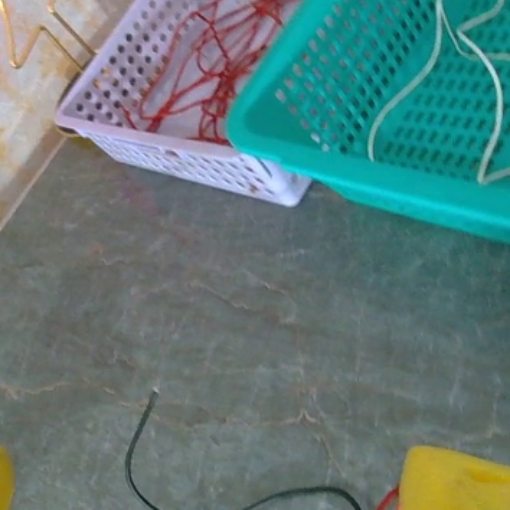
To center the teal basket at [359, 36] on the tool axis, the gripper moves 4.2 inches to the right and 1.7 inches up.
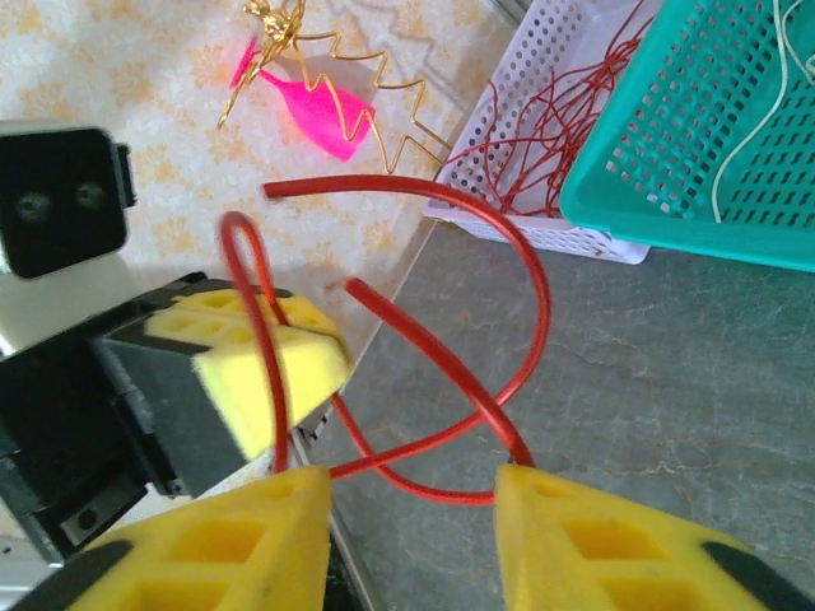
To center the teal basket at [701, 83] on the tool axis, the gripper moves 8.1 inches to the right and 2.3 inches up.
